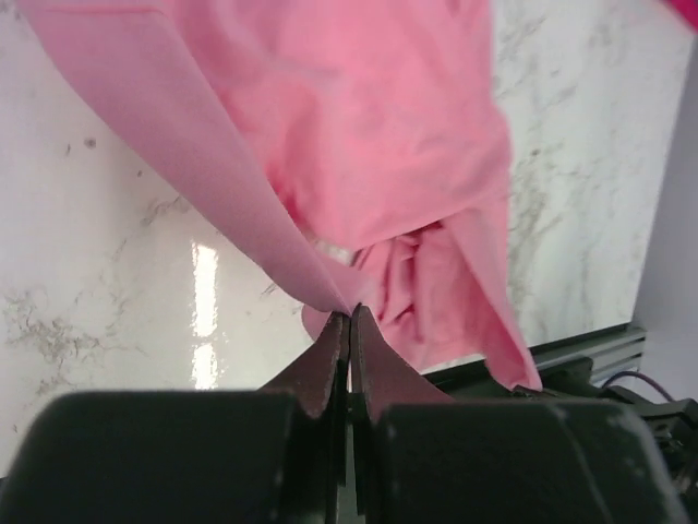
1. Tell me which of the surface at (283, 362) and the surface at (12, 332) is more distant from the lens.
The surface at (283, 362).
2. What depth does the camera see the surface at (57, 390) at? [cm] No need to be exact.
24 centimeters.
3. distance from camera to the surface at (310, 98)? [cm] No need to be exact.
27 centimeters.
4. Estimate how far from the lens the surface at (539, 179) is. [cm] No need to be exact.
46 centimeters.
